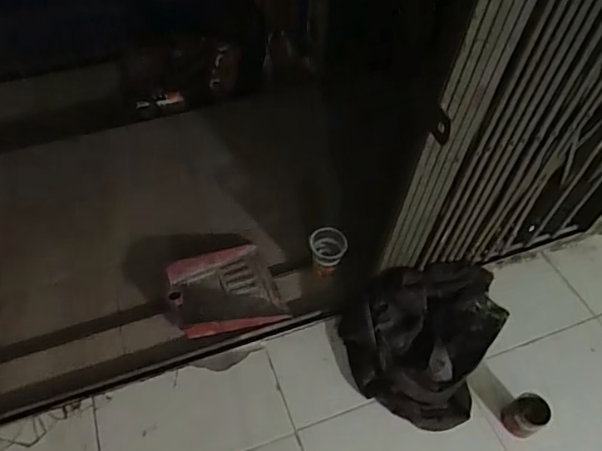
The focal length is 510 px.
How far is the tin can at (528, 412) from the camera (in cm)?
106.1
